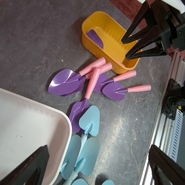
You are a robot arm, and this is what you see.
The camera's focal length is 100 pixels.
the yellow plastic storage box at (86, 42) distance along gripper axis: 35.5 cm.
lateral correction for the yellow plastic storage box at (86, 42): Left.
